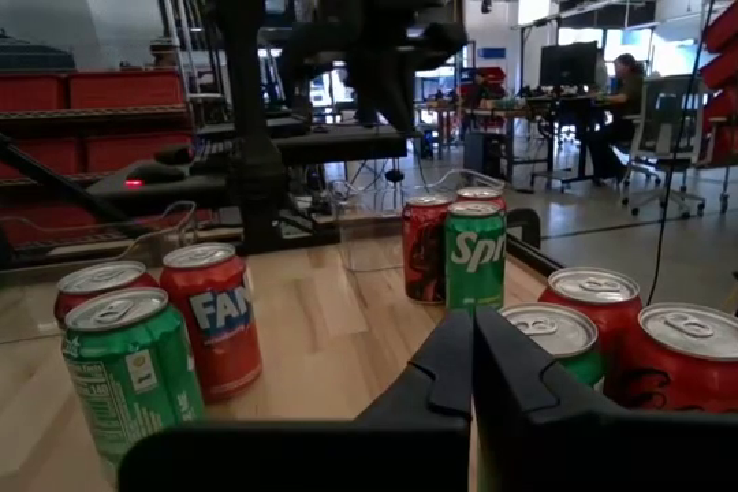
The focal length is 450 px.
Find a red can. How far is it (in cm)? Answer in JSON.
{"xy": [204, 267], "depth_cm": 34.0}
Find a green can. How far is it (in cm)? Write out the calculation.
Position in the image: (474, 219)
Edge pixels: (446, 254), (504, 254)
Size in pixels = 504 - 446 = 58 px
Real size ≈ 6.1 cm
Distance = focal length * real size / size in pixels = 450 * 6.1 / 58 = 47.3 cm
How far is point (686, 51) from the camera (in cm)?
419.9
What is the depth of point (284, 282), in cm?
61.3
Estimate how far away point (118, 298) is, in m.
0.28
